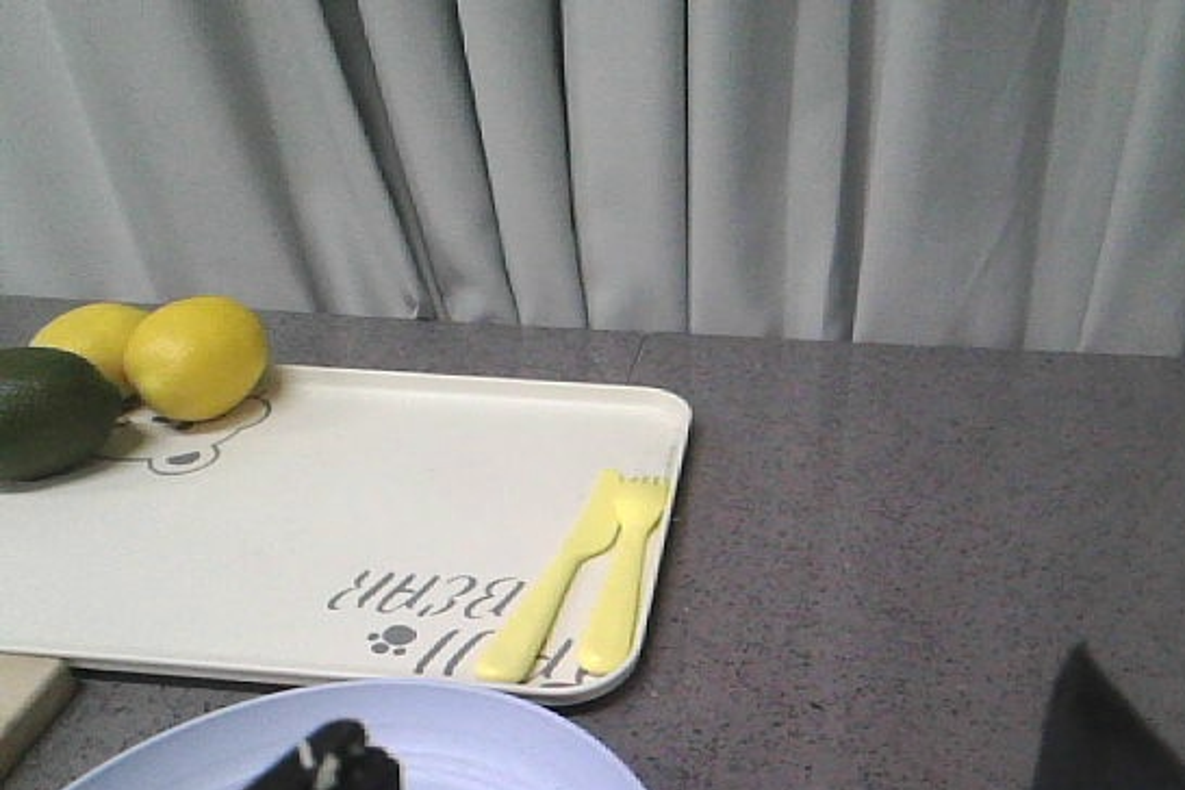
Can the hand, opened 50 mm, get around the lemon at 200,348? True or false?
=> false
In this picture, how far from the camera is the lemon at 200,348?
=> around 577 mm
